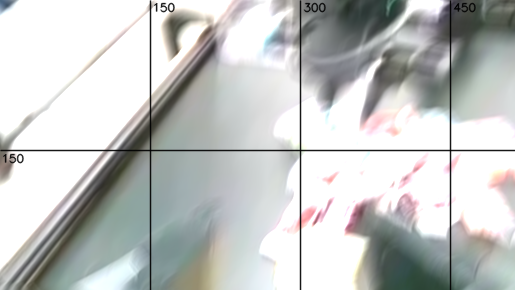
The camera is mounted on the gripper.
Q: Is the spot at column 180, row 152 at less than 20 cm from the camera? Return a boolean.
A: false
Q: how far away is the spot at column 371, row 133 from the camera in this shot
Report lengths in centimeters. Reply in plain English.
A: The estimated depth of the spot at column 371, row 133 from the camera is 44.3 cm.
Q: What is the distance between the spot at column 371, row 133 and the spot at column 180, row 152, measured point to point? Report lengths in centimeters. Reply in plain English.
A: distance from the spot at column 371, row 133 to the spot at column 180, row 152 is roughly 21.3 cm
